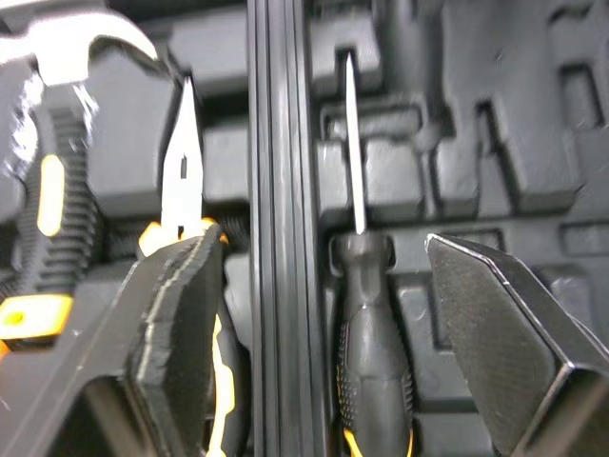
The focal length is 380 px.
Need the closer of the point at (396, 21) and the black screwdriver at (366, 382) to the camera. the black screwdriver at (366, 382)
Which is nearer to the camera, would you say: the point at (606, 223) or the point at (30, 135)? the point at (606, 223)
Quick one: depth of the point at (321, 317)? about 5.4 inches
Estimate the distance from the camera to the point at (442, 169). about 5.6 inches
